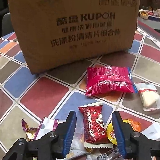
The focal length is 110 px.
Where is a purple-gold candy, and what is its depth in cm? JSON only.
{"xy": [29, 128], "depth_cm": 11.7}
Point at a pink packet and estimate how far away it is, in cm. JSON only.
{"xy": [108, 80], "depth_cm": 16.0}
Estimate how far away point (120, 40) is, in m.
0.208
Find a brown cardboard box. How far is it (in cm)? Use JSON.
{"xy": [74, 25], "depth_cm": 15.0}
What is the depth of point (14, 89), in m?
0.171
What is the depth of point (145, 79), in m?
0.190
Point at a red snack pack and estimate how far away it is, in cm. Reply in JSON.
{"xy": [93, 125], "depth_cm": 12.0}
